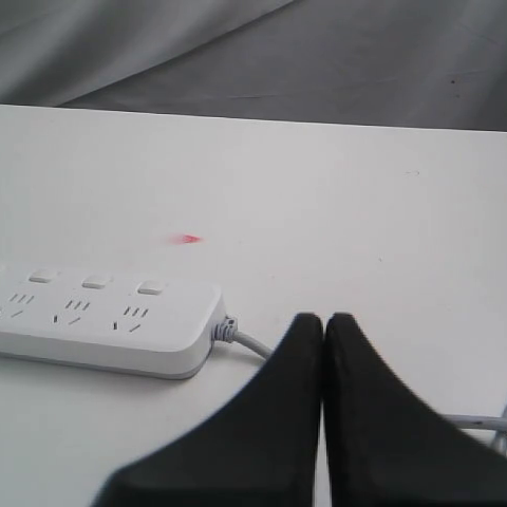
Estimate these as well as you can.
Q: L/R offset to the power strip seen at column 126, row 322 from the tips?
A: left 4.9 in
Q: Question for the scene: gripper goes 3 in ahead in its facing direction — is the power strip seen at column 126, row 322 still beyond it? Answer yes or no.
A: yes
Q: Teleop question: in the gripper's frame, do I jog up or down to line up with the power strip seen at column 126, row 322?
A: down
